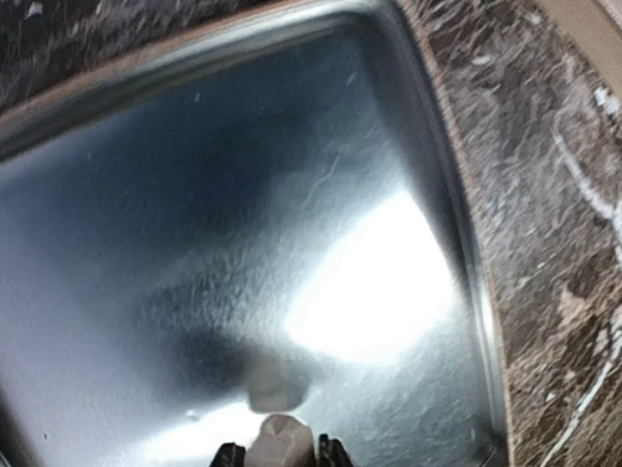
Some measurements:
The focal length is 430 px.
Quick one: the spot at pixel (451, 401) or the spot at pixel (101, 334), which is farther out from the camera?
spot at pixel (451, 401)
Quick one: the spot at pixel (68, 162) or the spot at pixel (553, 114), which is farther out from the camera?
spot at pixel (553, 114)
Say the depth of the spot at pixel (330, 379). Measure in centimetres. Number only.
12.1
